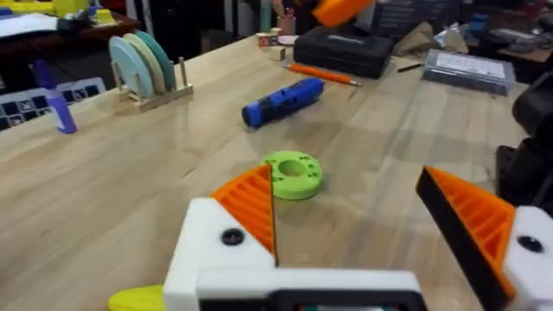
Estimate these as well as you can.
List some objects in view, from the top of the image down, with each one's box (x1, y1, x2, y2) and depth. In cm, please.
1. yellow object: [96, 9, 115, 24], 142.8 cm
2. black plastic case: [294, 27, 394, 79], 77.1 cm
3. colored plate: [135, 30, 176, 90], 57.9 cm
4. colored plate: [123, 34, 166, 93], 54.7 cm
5. colored plate: [109, 36, 154, 98], 54.8 cm
6. small wooden block: [270, 47, 286, 61], 82.8 cm
7. clear plastic box: [423, 49, 516, 96], 73.4 cm
8. purple glue bottle: [34, 60, 77, 134], 49.1 cm
9. orange pencil: [284, 64, 361, 86], 75.4 cm
10. green round disc: [262, 151, 323, 200], 44.8 cm

